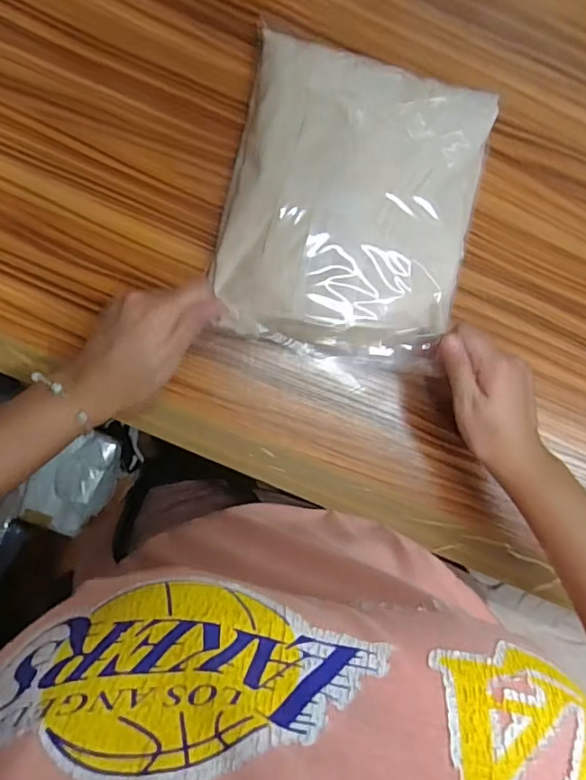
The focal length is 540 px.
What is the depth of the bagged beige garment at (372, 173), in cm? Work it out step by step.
Endpoints: (381, 62), (313, 356)
Actual size ≈ 24.7 cm
Apparent size = √((381 - 313)² + (356 - 62)²) = 302 px
Depth = focal length × actual size / apparent size = 540 × 24.7 / 302 = 44.2 cm
